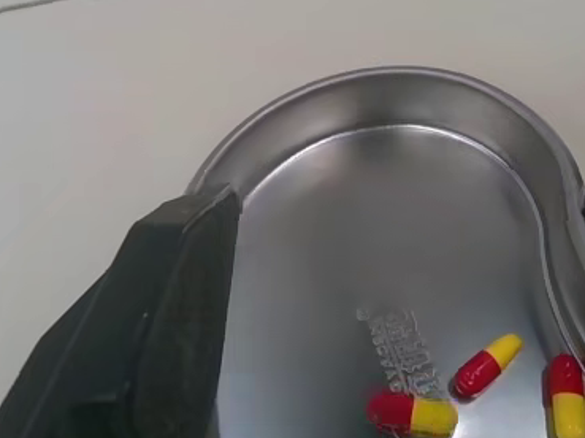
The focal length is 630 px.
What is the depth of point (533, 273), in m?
0.167
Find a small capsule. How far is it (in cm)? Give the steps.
Position in the image: (485, 367)
Opposite edges: (456, 396), (516, 335)
Apparent size = √((516 − 456)² + (396 − 335)²) = 86 px
Real size ≈ 2.1 cm
Distance from the camera = focal length × real size ÷ apparent size = 630 × 2.1 ÷ 86 = 15.4 cm
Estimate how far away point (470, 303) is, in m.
0.164
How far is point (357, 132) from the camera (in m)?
0.204
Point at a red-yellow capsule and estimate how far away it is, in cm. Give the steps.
Position in the image: (400, 413)
Opposite edges: (369, 407), (456, 424)
Apparent size = √((456 − 369)² + (424 − 407)²) = 89 px
Real size ≈ 2.1 cm
Distance from the camera = focal length × real size ÷ apparent size = 630 × 2.1 ÷ 89 = 14.9 cm
